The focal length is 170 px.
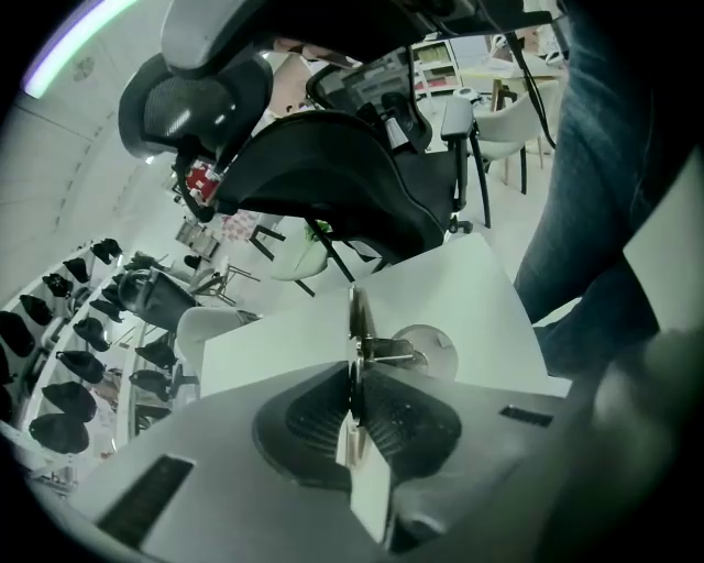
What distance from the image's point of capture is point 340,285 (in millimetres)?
1263

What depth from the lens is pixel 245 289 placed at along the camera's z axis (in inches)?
81.32

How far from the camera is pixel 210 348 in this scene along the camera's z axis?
33.6 cm

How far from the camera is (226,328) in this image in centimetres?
69.0

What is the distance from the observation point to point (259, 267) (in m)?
2.126

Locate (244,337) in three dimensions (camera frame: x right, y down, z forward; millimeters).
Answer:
(-216, 112, 293)

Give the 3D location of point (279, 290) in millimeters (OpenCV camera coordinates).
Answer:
(-773, 101, 1708)

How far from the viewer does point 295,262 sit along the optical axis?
0.856 meters

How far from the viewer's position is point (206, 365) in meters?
0.326

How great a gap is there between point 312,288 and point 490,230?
1338 mm

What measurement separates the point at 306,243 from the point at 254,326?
2.146ft

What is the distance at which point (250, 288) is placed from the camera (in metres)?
2.018

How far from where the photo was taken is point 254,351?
27.2 cm

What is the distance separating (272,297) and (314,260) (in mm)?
1207

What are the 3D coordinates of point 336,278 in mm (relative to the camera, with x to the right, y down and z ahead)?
(-124, -22, 1315)
